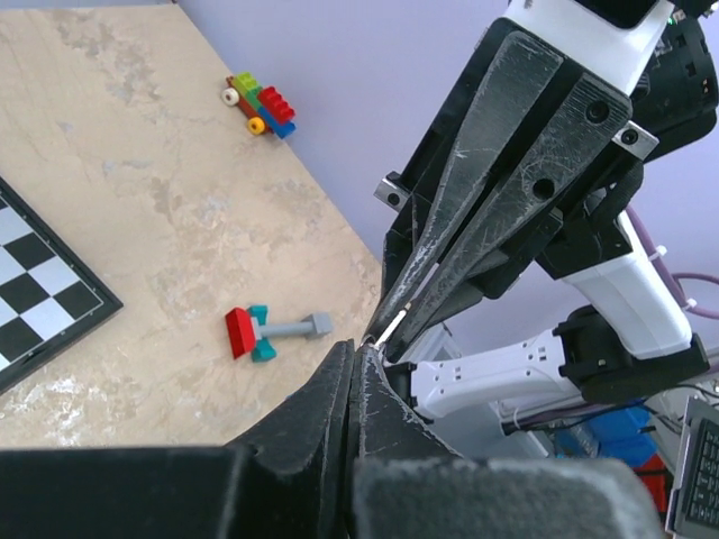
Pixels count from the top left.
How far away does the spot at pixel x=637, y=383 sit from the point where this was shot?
0.452m.
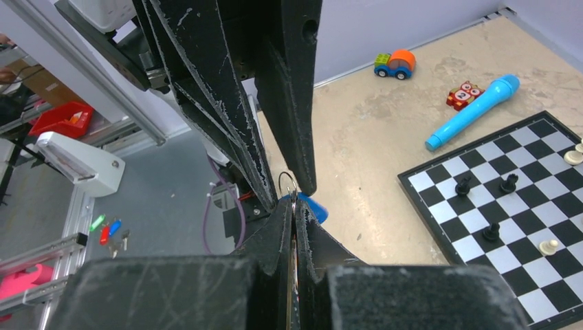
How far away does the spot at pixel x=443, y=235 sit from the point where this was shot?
0.513m.
